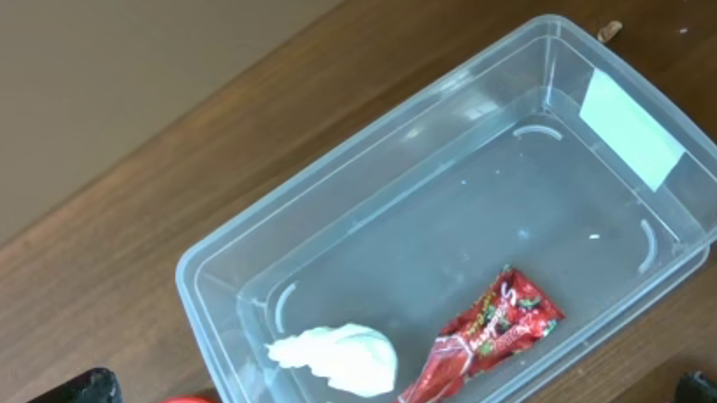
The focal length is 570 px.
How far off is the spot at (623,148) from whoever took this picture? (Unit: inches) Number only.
15.7
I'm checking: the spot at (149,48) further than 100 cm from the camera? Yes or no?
No.
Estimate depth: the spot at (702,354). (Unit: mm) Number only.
362
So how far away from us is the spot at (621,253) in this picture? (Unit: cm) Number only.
40.2
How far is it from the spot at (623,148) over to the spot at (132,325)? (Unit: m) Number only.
0.413
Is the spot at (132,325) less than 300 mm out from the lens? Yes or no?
No.
